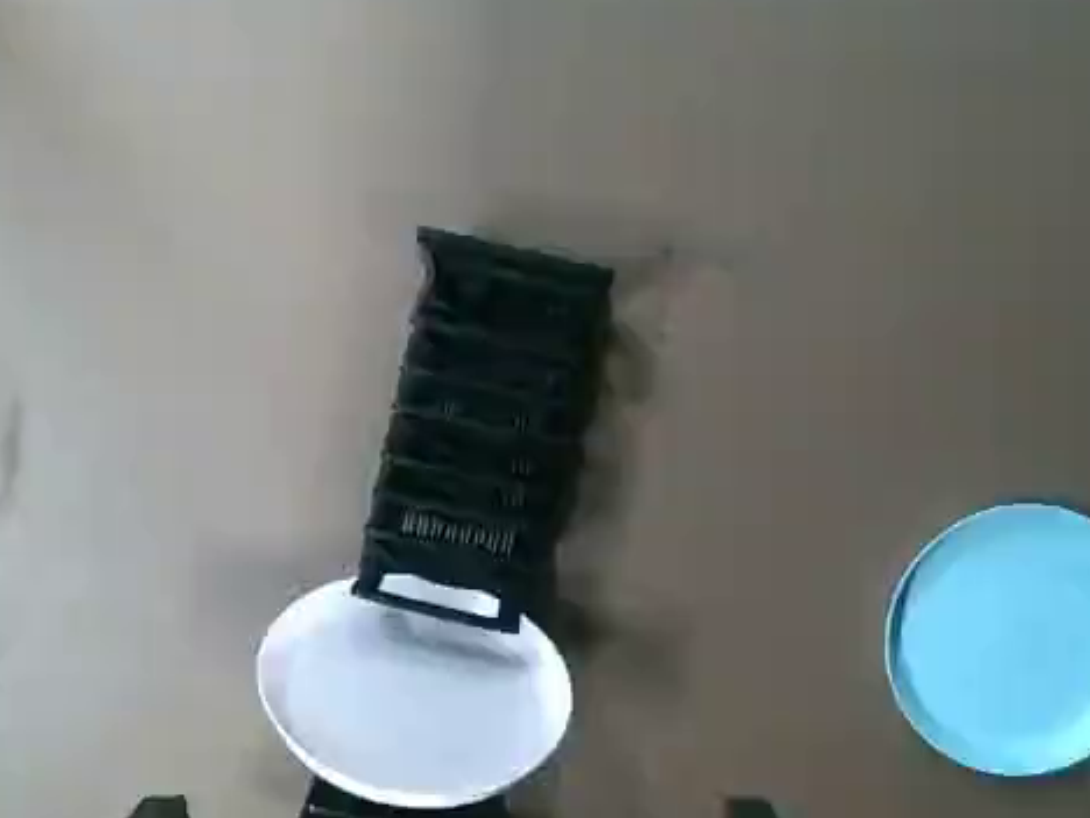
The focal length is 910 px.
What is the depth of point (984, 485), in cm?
61.0
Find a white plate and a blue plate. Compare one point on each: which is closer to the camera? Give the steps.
White plate: pixel (408, 709), depth ≈ 53.3 cm
Blue plate: pixel (1025, 621), depth ≈ 61.2 cm
Compare the depths: 53.3 < 61.2
Answer: white plate
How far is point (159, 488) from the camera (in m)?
0.617
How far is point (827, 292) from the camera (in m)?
0.602
